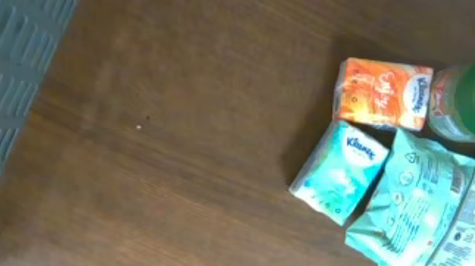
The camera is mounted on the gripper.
Input: Hey, quick question: would the crinkled packet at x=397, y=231 be narrow enough for the gripper if the fingers open to 3 inches?
Output: yes
Input: answer left or right: which way must the crinkled packet move to be horizontally centred in the image?
Output: left
